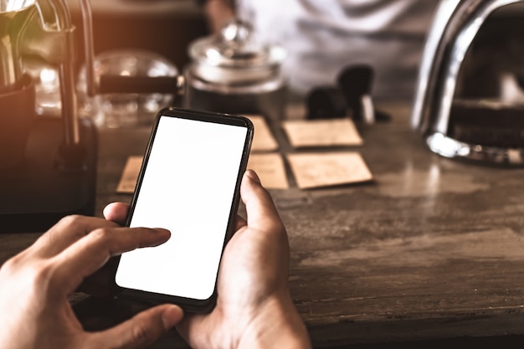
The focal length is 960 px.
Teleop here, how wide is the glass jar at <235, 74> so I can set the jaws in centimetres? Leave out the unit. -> 11.1
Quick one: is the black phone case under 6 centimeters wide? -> No
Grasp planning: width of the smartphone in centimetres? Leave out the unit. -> 8.7
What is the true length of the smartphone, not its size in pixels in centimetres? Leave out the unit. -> 16.0
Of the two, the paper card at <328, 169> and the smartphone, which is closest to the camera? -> smartphone
